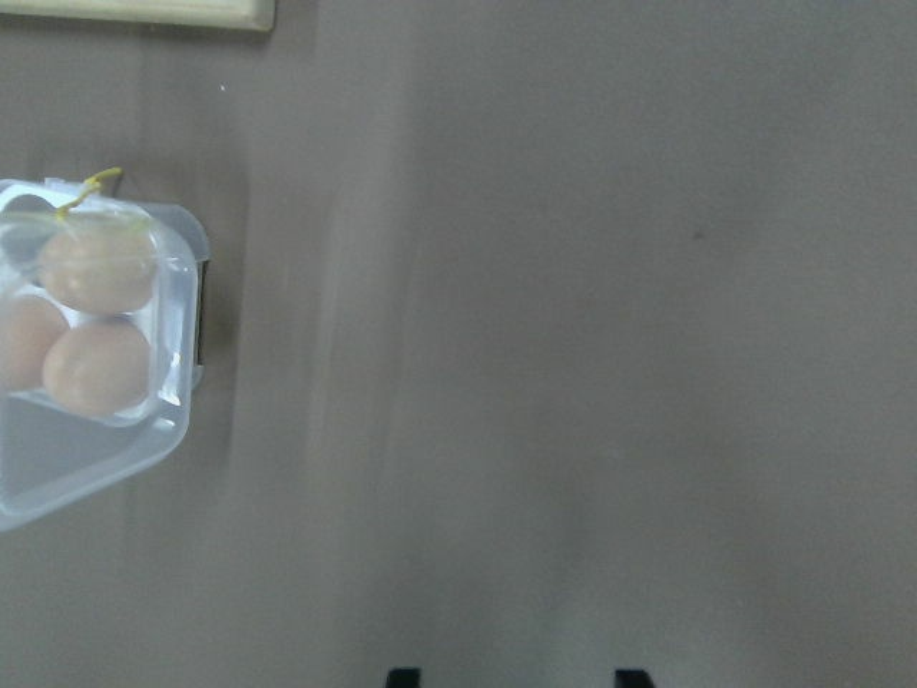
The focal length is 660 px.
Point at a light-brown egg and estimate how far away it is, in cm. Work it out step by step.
Position in the image: (96, 366)
Endpoints: (96, 321), (96, 416)
Size in the image = 416 - 321 = 95 px
Actual size ≈ 4.0 cm
Distance = focal length · actual size / size in the image = 660 · 4.0 / 95 = 27.8 cm
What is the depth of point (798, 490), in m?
0.257
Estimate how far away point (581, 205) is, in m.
0.259
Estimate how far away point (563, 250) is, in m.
0.265
